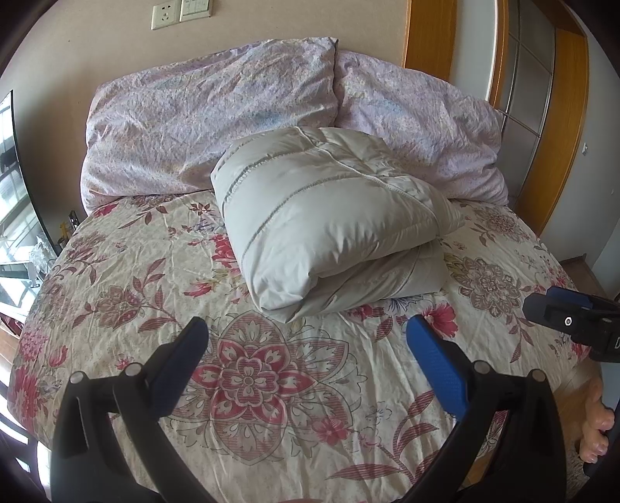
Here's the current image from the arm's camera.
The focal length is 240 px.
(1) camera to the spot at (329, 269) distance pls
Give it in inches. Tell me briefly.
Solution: In camera coordinates, the spot at (329, 269) has a depth of 7.9 in.
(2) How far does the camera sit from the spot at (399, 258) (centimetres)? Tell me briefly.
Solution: The distance from the camera to the spot at (399, 258) is 26.2 cm.
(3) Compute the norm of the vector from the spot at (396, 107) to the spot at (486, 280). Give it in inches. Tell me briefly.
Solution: From the spot at (396, 107) to the spot at (486, 280) it is 15.2 in.
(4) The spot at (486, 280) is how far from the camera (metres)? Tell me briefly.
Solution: Measured from the camera, the spot at (486, 280) is 0.309 m away.
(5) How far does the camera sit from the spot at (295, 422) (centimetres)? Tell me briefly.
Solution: The spot at (295, 422) appears at a camera distance of 16.6 cm.
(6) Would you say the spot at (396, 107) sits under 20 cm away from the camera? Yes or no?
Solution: no
